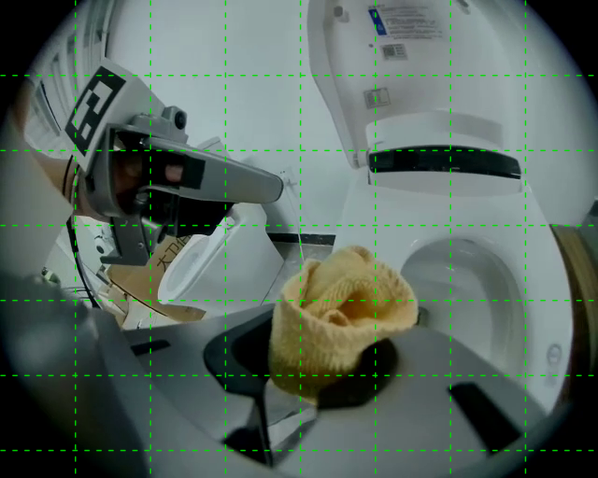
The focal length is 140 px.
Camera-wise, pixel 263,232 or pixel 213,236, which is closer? pixel 213,236
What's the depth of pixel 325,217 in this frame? about 68.5cm
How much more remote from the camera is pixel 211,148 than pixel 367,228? about 21.3cm
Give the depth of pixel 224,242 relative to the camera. about 49.4cm
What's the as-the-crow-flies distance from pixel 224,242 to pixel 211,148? about 35.6cm
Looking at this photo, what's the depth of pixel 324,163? about 48.4cm
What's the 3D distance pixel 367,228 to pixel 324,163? about 37.9cm
